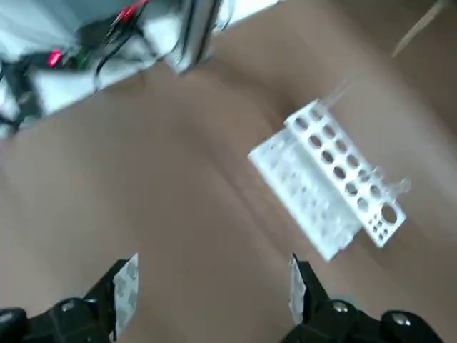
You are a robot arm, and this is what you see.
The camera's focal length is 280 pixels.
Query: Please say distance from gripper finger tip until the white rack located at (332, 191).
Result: 38.9cm
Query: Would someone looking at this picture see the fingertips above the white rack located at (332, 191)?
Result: no
